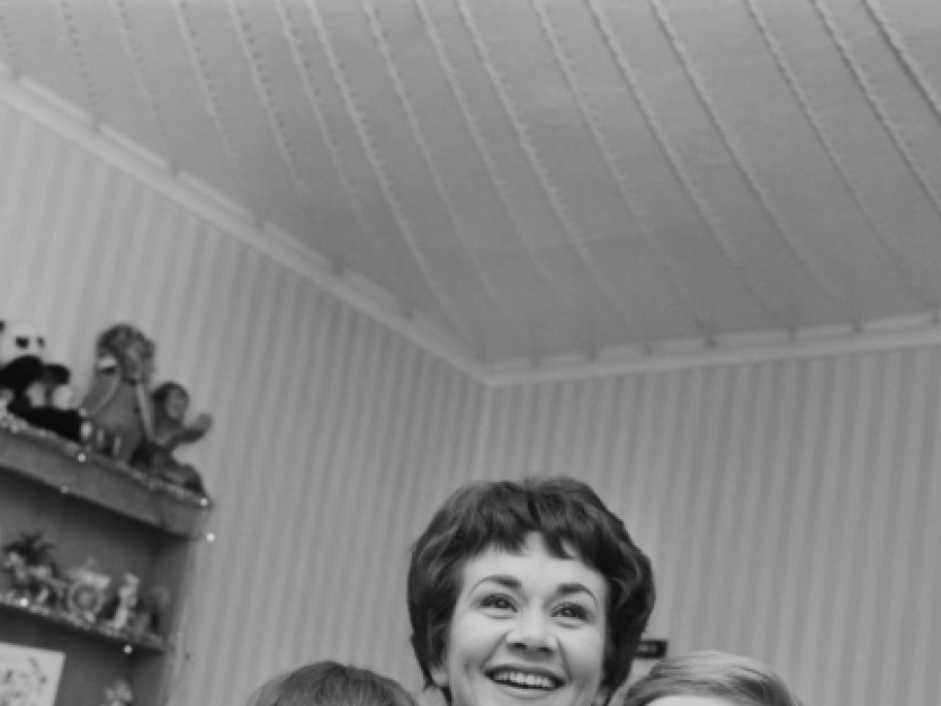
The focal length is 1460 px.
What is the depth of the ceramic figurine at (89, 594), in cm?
478.5
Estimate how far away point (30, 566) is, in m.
4.660
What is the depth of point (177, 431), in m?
5.152
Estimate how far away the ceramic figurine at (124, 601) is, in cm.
492.2
